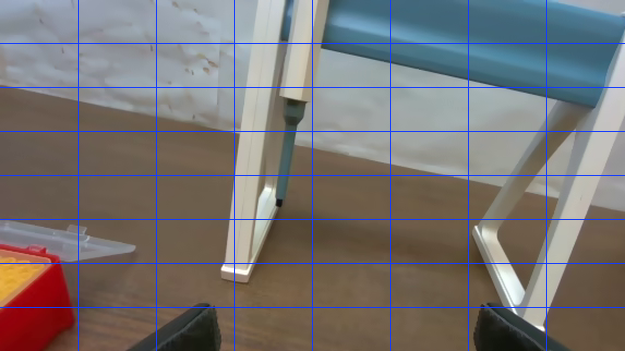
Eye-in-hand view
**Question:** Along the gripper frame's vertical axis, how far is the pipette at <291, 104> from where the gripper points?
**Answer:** 0.011 metres up in the wrist view.

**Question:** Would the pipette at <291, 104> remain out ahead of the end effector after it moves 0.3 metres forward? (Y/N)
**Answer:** N

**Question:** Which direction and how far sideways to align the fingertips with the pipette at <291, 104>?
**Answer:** For the pipette at <291, 104>: 0.044 metres to the left.

